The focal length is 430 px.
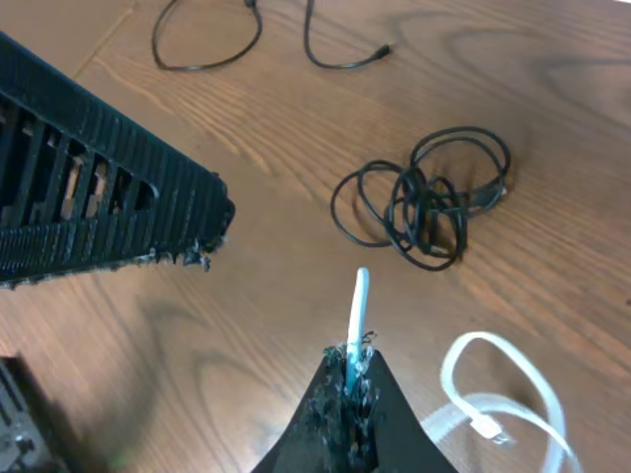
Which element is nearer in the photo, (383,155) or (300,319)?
(300,319)

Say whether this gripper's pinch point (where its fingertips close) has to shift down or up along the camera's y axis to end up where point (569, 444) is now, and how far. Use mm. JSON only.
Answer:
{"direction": "down", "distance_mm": 123}

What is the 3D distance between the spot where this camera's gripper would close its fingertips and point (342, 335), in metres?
0.325

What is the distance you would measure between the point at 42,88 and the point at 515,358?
363 millimetres

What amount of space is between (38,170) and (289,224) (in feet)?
1.309

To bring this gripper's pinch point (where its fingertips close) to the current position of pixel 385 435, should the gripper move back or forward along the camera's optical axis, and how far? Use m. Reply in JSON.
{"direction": "back", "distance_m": 0.036}

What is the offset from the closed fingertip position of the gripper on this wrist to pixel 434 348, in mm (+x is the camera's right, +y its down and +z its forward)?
(100, 65, 278)

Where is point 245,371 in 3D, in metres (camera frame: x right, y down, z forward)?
(-0.071, 0.138, 0.442)

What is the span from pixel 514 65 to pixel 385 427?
1.581ft

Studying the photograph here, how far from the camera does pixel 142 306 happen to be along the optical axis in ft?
1.737

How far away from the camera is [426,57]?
0.494 meters

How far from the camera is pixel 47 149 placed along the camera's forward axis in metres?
0.088

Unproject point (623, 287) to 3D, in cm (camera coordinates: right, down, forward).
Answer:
(25.1, 4.1, 32.9)

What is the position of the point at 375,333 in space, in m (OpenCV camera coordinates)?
(0.057, 0.091, 0.400)

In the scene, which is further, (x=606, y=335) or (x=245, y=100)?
(x=245, y=100)

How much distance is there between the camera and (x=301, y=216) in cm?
48.2

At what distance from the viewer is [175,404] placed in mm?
462

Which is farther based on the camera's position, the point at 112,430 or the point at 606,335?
the point at 112,430

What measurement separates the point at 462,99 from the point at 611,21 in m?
0.167

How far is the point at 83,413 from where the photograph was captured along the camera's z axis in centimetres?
50.7

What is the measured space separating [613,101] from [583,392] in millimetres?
270

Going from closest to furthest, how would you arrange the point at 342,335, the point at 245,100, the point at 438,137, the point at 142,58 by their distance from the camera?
1. the point at 342,335
2. the point at 438,137
3. the point at 245,100
4. the point at 142,58

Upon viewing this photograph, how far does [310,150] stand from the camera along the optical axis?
51.1cm

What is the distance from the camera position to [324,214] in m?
0.471

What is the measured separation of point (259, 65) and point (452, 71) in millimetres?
276

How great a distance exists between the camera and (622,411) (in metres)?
0.301

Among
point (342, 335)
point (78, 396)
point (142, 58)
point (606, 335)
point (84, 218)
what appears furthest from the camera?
point (142, 58)
